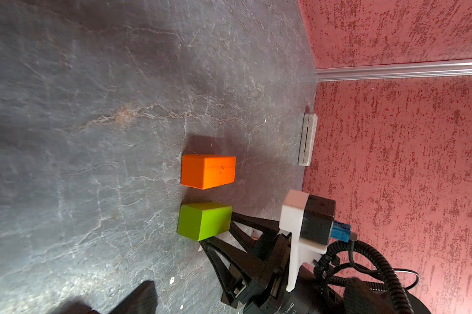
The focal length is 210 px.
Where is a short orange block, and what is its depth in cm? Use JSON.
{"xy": [207, 169], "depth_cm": 20.1}
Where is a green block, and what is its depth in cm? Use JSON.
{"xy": [205, 219], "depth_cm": 21.1}
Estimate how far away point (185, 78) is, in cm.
19.9
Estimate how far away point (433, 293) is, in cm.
66.1
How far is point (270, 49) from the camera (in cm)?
37.1
